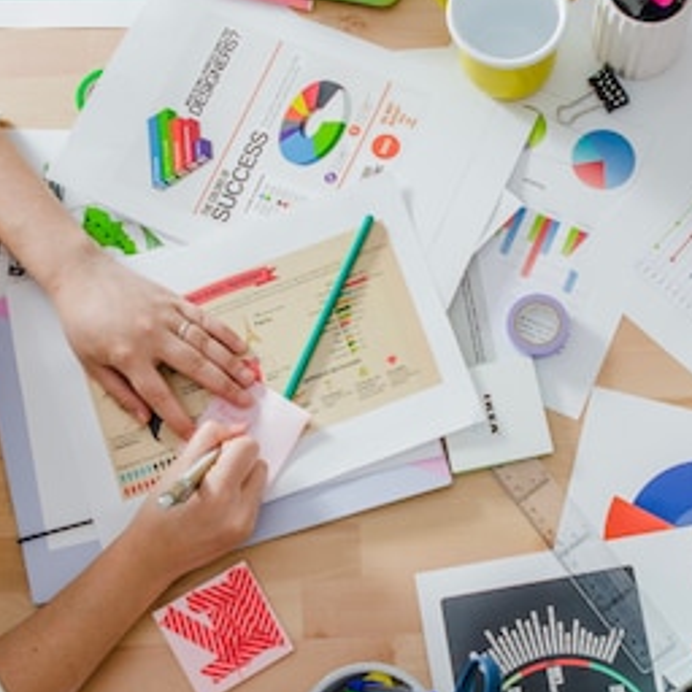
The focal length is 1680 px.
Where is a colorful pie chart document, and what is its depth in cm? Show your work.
Pixel: (282, 125)
Opposite edges: (87, 104), (514, 158)
Size in the image = sqrt((514 - 87)^2 + (158 - 104)^2) = 430 px
True size ≈ 33.4 cm
Distance = focal length * true size / size in the image = 1680 * 33.4 / 430 = 130.5 cm
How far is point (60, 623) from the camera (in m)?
1.18
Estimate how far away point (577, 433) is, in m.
1.24
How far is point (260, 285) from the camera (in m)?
1.27
